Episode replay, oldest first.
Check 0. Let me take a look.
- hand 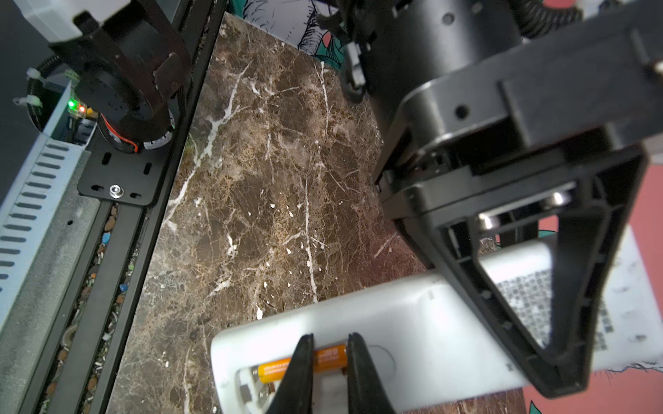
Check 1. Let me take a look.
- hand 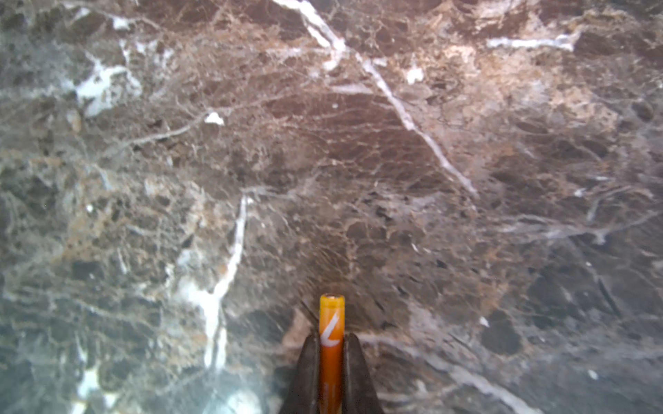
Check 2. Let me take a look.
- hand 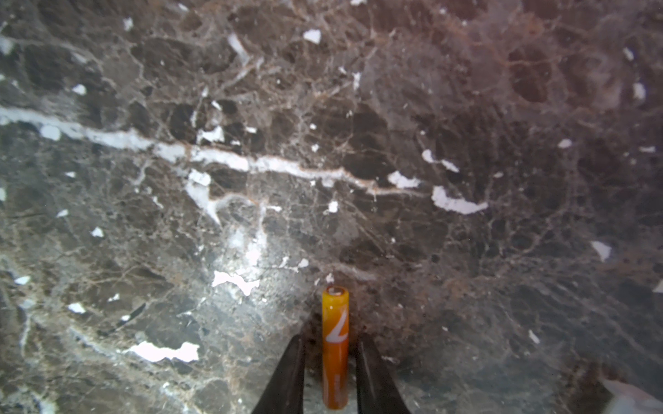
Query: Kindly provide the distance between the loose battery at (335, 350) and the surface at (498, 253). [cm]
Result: 7.2 cm
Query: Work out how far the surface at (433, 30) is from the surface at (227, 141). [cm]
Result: About 8.6 cm apart.
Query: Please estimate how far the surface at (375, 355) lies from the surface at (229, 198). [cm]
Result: Approximately 7.6 cm.
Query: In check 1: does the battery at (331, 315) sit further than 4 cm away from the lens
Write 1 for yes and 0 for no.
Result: 1
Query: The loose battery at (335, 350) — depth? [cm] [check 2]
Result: Looks like 8.9 cm.
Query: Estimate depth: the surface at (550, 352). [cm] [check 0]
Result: 8.4 cm from the camera.
